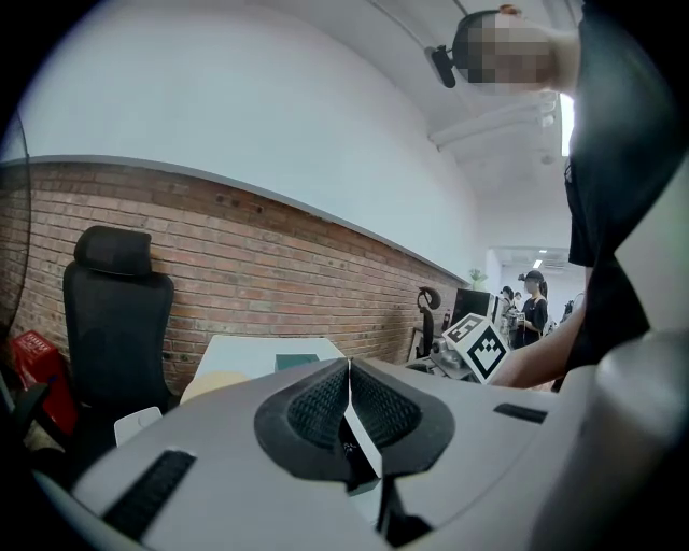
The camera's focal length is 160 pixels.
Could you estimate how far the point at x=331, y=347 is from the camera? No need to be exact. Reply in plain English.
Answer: The point at x=331, y=347 lies at roughly 84 centimeters from the camera.
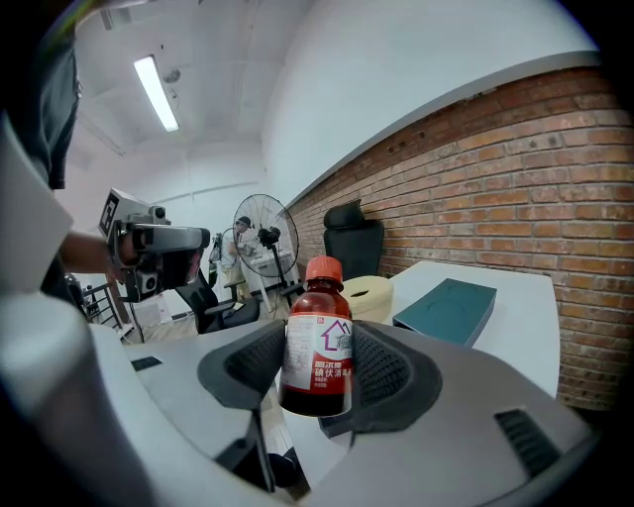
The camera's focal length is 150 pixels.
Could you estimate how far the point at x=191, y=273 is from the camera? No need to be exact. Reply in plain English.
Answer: The point at x=191, y=273 lies at roughly 19 centimeters from the camera.
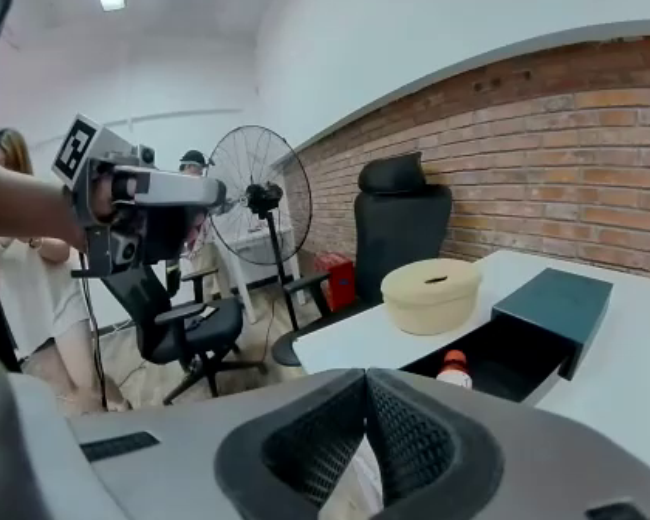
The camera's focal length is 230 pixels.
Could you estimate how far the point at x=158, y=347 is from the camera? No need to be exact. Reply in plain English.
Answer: The point at x=158, y=347 lies at roughly 111 centimeters from the camera.
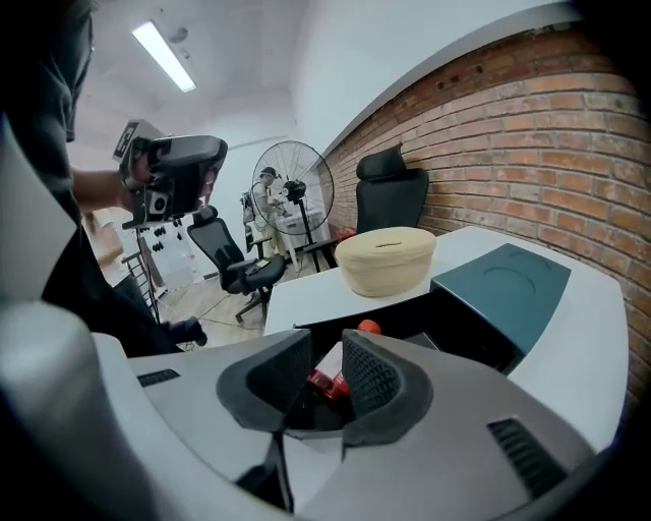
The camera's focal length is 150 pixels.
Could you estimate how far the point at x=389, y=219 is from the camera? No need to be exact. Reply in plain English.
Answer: The point at x=389, y=219 lies at roughly 83 centimeters from the camera.
